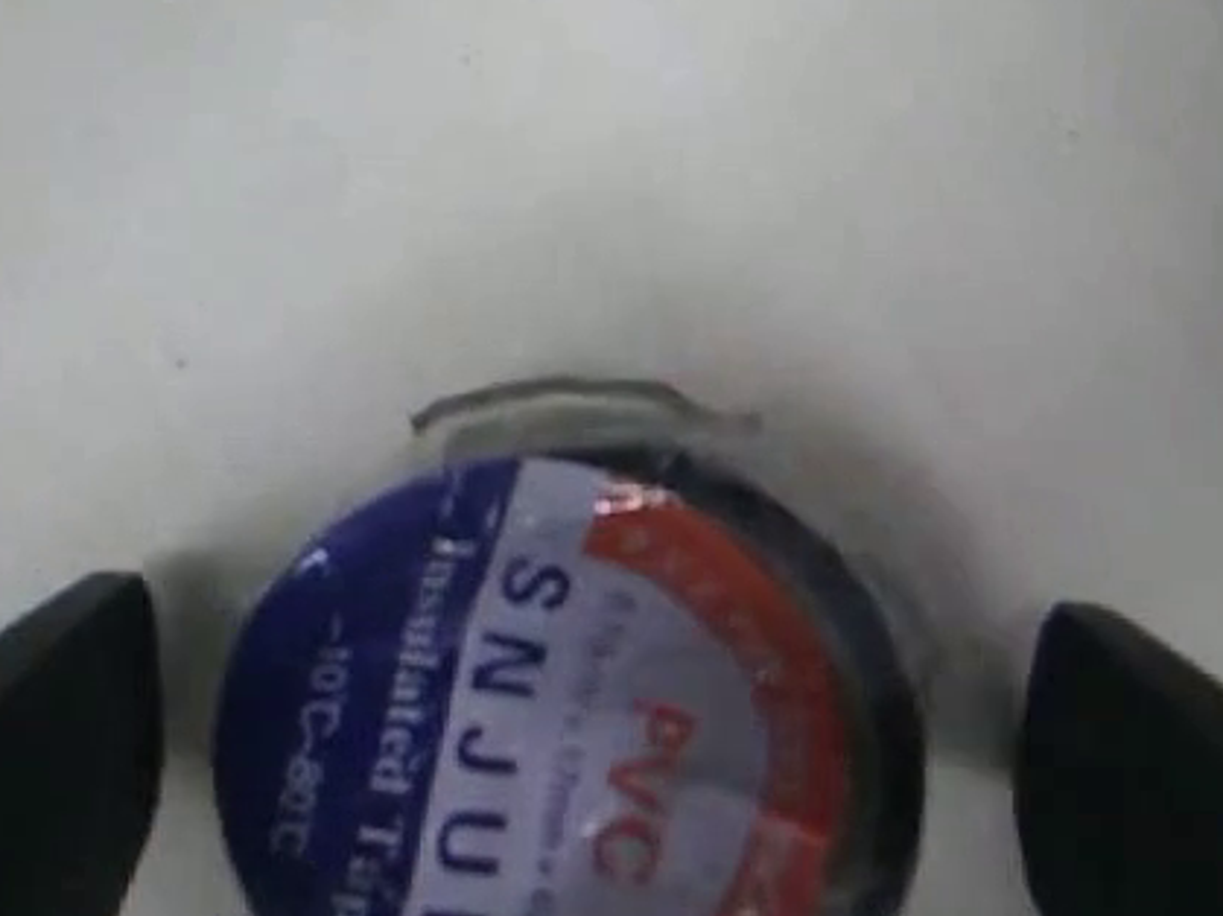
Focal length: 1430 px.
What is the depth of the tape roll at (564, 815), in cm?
10.7
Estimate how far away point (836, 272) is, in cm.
13.1
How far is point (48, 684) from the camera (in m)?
0.10
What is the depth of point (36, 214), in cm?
13.2
